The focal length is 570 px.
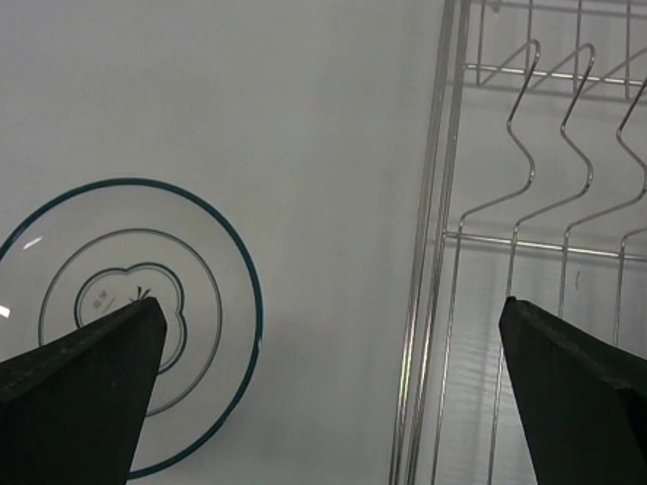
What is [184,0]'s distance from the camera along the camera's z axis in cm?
41.7

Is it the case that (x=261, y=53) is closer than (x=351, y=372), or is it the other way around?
(x=351, y=372)

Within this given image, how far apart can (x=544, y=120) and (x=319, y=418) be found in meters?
0.236

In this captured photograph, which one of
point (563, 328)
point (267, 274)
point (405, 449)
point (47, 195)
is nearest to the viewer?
point (563, 328)

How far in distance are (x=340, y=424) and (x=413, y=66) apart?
23.7 centimetres

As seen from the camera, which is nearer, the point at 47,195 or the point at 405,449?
the point at 405,449

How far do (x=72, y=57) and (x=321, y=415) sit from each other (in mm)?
305

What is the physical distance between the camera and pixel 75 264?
1.232 ft

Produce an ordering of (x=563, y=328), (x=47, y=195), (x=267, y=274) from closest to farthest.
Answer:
1. (x=563, y=328)
2. (x=267, y=274)
3. (x=47, y=195)

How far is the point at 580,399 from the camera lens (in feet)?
0.311

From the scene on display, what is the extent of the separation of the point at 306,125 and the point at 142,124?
114mm

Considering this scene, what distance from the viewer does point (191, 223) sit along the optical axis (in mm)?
372

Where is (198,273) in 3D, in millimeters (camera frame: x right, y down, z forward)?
(-78, 19, 365)

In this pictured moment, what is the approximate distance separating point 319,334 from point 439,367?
74 millimetres

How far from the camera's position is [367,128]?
0.376m

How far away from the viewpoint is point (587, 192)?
349 millimetres

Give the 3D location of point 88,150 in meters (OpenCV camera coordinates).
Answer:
(-0.160, -0.063, 0.397)

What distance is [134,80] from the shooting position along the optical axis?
1.331 ft

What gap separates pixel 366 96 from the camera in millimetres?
382

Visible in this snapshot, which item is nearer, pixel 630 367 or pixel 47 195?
pixel 630 367

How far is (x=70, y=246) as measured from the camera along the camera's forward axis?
0.378 m

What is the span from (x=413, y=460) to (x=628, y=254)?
0.180m

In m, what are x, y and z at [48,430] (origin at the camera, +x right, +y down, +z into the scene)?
(-0.045, 0.031, 0.095)
